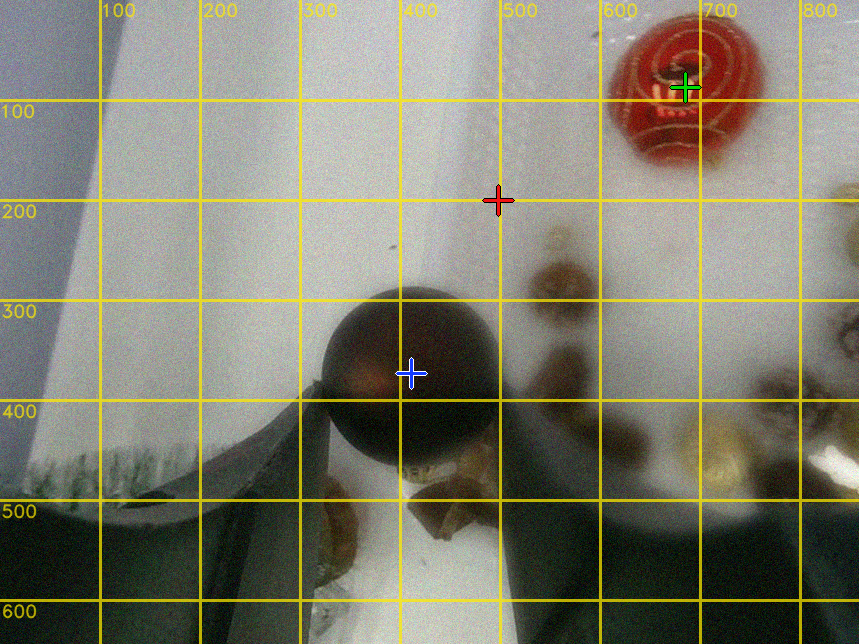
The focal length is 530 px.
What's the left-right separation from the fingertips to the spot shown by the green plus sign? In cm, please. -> Right: 13.3cm.
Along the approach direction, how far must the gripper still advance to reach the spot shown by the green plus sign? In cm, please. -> Around 18.0cm.
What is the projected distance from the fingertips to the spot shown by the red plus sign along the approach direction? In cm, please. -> Around 17.8cm.
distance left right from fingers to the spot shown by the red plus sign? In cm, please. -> Right: 4.5cm.
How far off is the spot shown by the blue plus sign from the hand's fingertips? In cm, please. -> Around 2.9cm.
